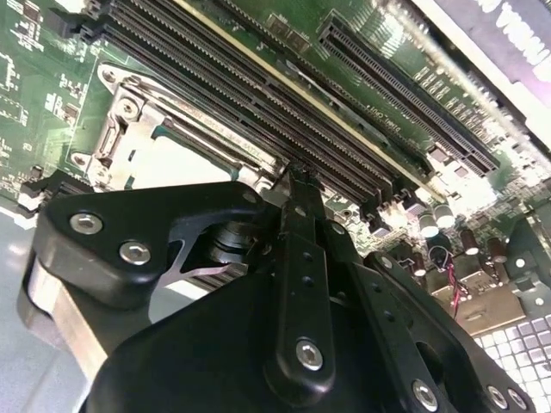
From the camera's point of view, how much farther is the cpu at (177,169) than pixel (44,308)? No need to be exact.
about 87 mm
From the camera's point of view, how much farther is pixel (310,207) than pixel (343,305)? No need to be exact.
about 40 mm
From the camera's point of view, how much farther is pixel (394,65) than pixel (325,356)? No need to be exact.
about 57 mm
